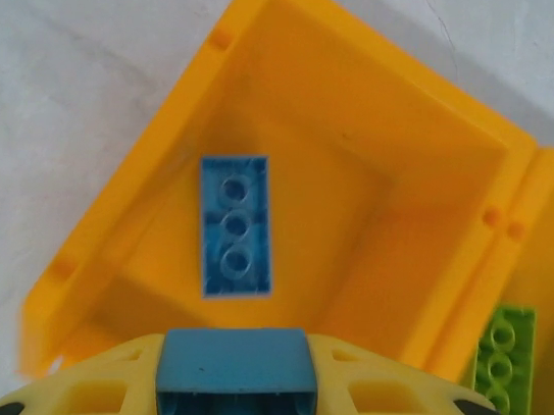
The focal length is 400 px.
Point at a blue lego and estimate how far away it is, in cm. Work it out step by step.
Location: (236, 390)
Edge pixels: (156, 390), (316, 390)
Size in the image = 316 - 156 = 160 px
Real size ≈ 2.7 cm
Distance from the camera = focal length · real size / size in the image = 400 · 2.7 / 160 = 6.8 cm
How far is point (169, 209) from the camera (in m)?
0.200
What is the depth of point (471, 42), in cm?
23.1
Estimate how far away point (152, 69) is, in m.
0.208
